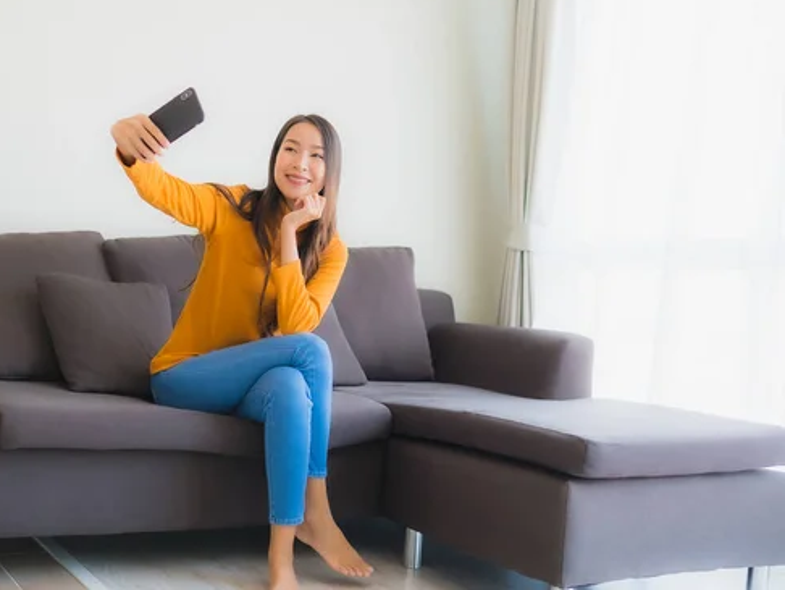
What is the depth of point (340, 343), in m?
3.82
